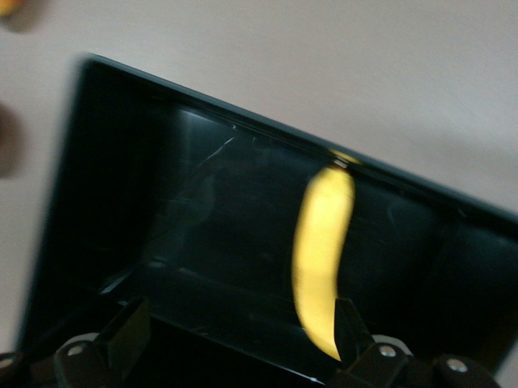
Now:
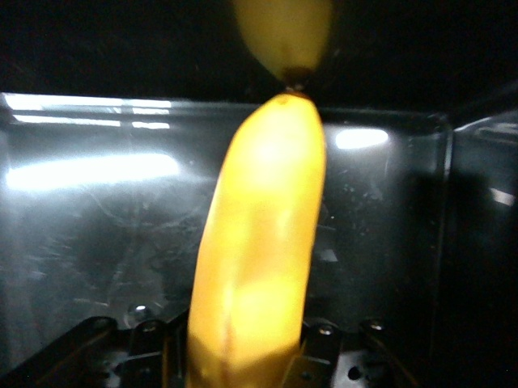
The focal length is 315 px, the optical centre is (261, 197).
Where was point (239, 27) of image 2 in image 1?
moved
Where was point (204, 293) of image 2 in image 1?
moved
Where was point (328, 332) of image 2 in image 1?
on the gripper
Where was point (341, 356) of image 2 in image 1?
on the gripper
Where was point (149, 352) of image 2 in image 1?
on the gripper
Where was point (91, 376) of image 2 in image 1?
on the gripper
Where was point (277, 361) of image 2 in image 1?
on the gripper
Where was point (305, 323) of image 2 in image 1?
on the gripper
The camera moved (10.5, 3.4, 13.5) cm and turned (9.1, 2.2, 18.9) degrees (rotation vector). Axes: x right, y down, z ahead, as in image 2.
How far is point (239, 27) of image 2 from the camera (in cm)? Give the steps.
In image 1: it moved, so can't triangulate
Estimated depth ~ 9.1 cm
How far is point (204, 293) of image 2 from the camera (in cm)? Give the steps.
In image 1: it moved, so can't triangulate
Estimated depth ~ 10.1 cm
